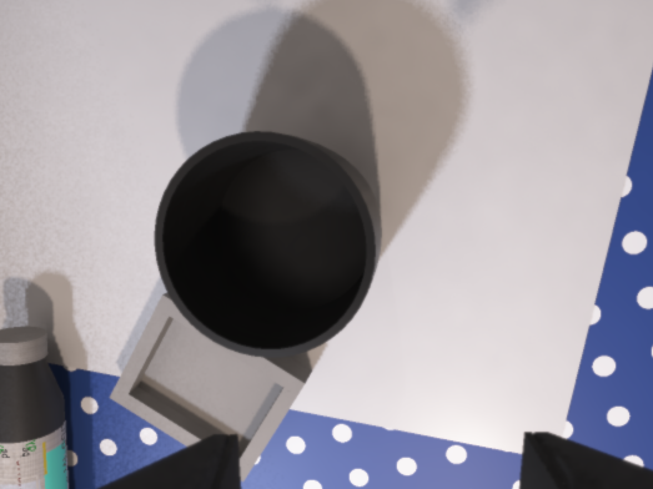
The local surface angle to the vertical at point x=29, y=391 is 35°.
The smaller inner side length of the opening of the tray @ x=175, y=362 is 5.6 centimeters.
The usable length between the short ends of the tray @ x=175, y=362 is 7.5 centimeters.
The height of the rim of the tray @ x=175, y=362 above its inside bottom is 1.1 centimeters.
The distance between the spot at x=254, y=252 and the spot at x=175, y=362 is 8.3 centimeters.
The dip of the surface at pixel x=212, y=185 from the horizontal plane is 87°.
